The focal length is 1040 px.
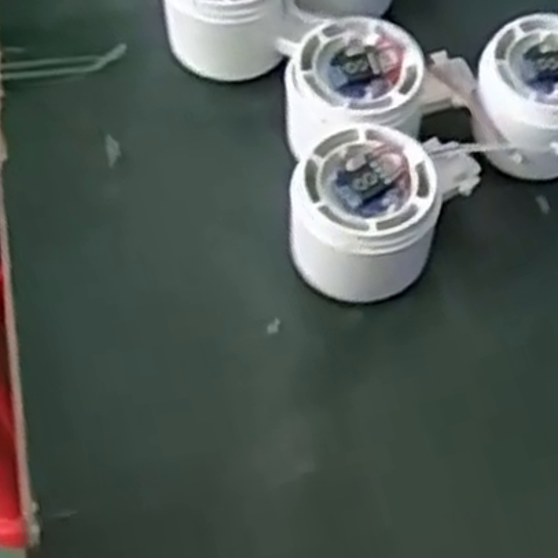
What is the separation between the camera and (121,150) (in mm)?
484

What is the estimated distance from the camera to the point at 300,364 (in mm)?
421

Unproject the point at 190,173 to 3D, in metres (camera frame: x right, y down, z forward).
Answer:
(-0.040, -0.048, 0.484)

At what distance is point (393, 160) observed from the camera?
415 millimetres

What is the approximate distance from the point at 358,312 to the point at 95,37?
0.192 meters

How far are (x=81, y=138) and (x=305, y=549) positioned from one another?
0.211m

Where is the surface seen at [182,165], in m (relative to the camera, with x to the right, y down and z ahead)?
(-0.044, -0.052, 0.486)

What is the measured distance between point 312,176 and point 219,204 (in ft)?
0.225

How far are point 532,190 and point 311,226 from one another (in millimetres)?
119

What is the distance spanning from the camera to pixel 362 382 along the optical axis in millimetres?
420

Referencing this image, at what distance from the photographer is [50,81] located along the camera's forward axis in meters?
0.501

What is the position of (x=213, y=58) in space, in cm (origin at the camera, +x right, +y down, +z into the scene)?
(-2.9, -10.1, 48.3)

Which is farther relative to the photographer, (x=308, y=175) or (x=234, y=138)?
(x=234, y=138)

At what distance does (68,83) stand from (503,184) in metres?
0.208

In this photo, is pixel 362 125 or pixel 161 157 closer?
pixel 362 125

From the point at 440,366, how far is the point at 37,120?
0.714 feet

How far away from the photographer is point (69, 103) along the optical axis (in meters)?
0.497

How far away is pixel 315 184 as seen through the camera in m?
0.415

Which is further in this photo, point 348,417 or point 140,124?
point 140,124

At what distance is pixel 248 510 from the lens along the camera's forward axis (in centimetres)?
40.9

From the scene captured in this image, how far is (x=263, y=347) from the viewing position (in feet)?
1.403
